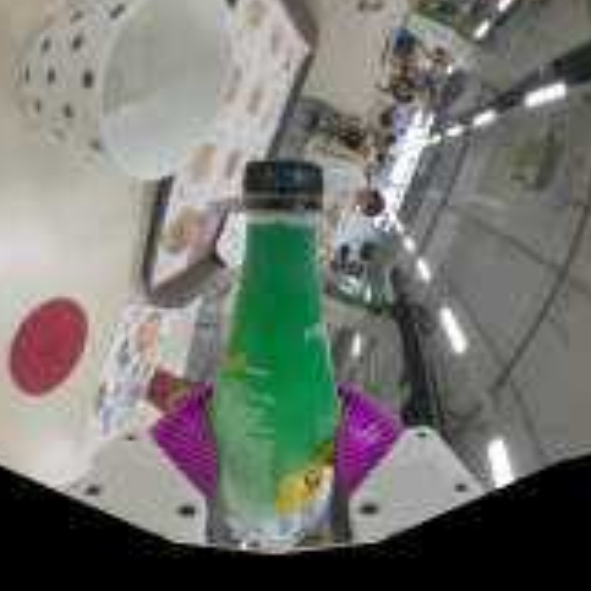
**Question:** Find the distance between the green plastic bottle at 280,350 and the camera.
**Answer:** 3.7in.

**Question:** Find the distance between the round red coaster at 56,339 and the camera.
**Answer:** 7.8in.

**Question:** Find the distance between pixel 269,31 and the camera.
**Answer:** 10.8in.

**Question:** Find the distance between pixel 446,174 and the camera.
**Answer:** 250.9in.

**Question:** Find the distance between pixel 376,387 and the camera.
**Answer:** 265.4in.

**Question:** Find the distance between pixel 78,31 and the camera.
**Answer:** 2.2in.

